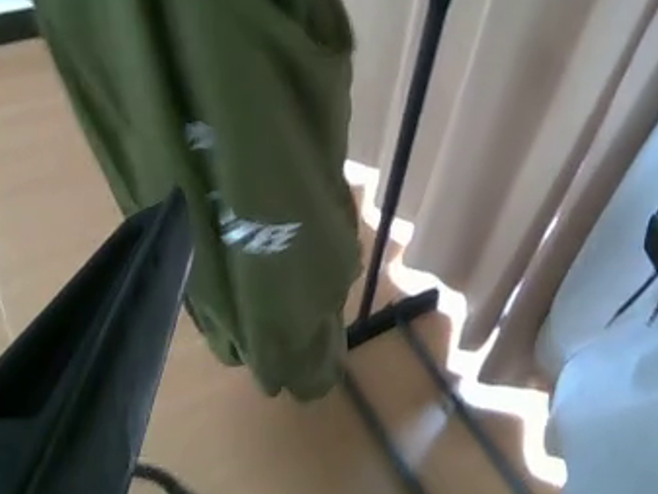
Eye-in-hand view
the depth at pixel (317, 422)? (Unit: m) A rough figure will do. 1.17m
the depth at pixel (368, 354)? (Unit: m) A rough figure will do. 1.24m
the depth at pixel (209, 440)? (Unit: m) A rough figure will do. 1.16m
